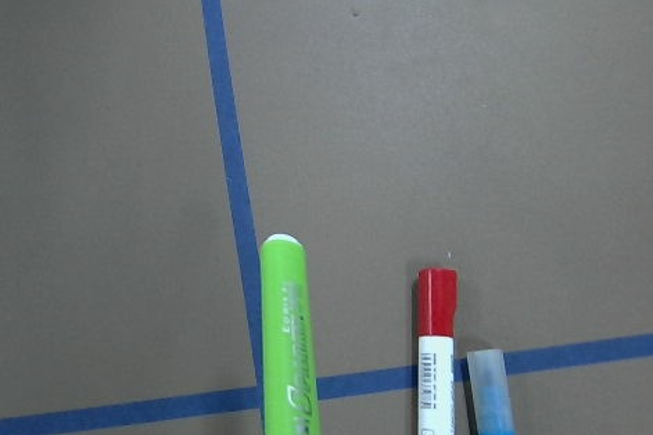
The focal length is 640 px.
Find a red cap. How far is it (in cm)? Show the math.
Location: (436, 305)
Edges: (435, 333), (438, 267)
Size in pixels = sqrt((438 - 435)**2 + (333 - 267)**2) = 66 px
Real size ~ 3.0 cm
Depth = focal length * real size / size in pixels = 640 * 3.0 / 66 = 29.1 cm
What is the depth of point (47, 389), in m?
0.300
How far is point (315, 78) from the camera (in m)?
0.327
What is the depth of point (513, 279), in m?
0.300
